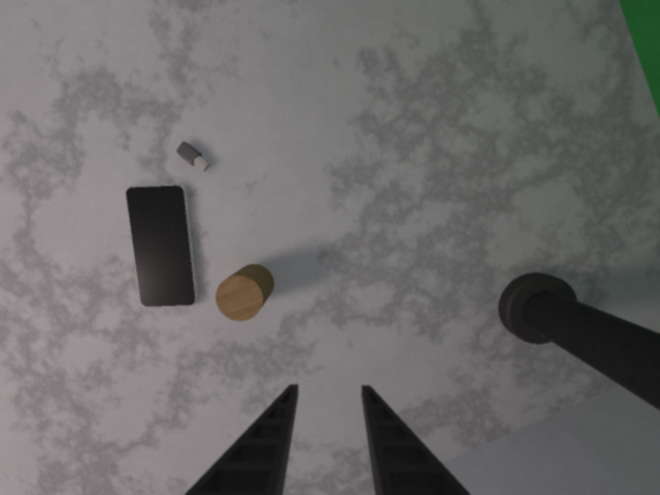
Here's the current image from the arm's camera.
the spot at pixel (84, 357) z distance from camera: 39 cm
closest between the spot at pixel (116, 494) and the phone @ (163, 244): The phone @ (163, 244)
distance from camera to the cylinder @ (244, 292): 31 cm
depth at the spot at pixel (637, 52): 34 cm
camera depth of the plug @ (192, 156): 34 cm
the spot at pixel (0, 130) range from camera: 35 cm
